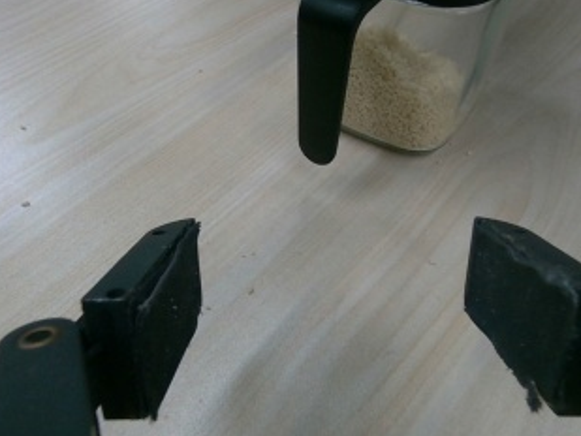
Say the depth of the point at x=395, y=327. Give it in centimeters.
Around 13.2 cm.
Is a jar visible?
yes
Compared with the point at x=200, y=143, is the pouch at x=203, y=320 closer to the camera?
I can't spot any pouch.
